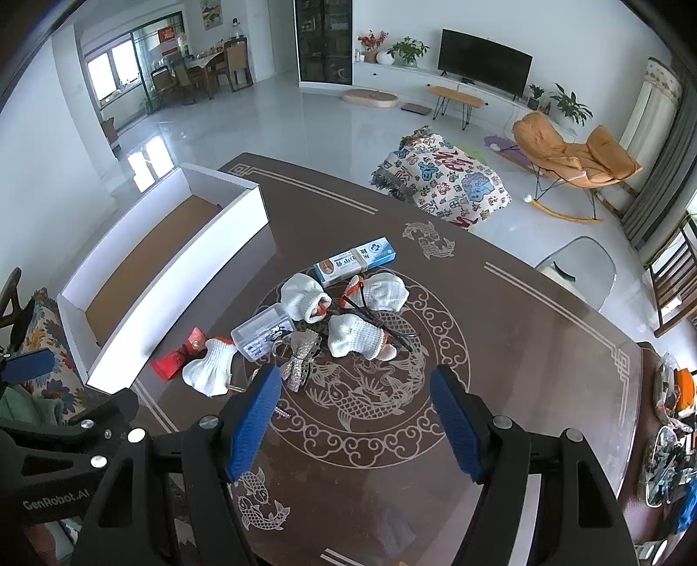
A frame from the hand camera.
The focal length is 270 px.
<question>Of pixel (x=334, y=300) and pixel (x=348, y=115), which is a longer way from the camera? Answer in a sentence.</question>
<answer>I'd go with pixel (x=348, y=115).</answer>
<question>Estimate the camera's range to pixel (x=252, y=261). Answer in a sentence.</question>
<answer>The depth is 49.6 centimetres.</answer>
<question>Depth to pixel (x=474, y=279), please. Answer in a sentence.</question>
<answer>Pixel (x=474, y=279) sits about 47.7 centimetres away.</answer>
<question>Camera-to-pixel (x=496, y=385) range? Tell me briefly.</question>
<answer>About 37.4 centimetres from the camera.</answer>
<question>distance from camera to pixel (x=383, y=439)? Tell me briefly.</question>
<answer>Close to 33.9 centimetres.</answer>
